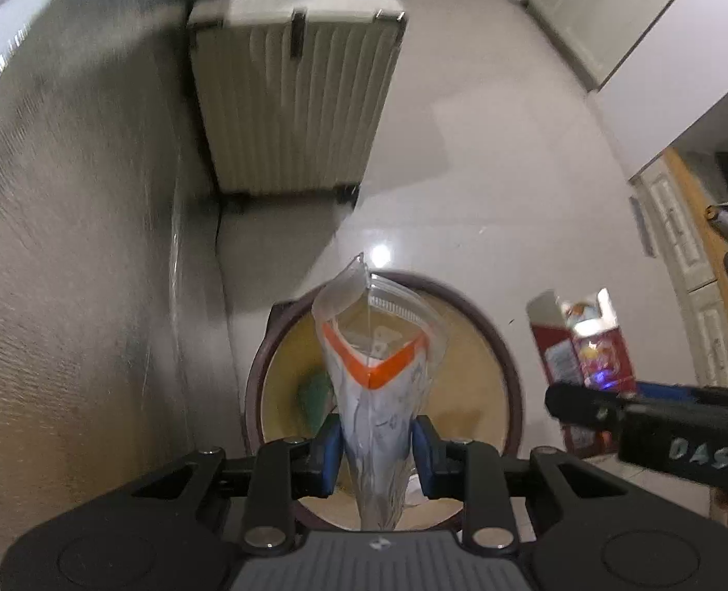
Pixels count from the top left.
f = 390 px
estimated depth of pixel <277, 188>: 87.9cm
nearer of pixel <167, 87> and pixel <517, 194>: Pixel <167, 87>
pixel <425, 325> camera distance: 13.5cm
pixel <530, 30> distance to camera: 155.5cm
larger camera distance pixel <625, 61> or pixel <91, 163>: Pixel <625, 61>
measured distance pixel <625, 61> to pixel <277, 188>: 145.9cm
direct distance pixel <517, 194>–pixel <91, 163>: 110.5cm
